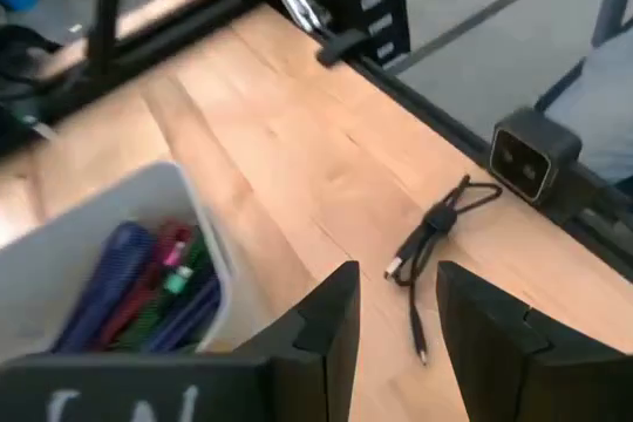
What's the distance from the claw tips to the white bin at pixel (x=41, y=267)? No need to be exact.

26 cm

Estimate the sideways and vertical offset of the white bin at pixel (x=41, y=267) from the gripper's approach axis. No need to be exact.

left: 23 cm / down: 6 cm

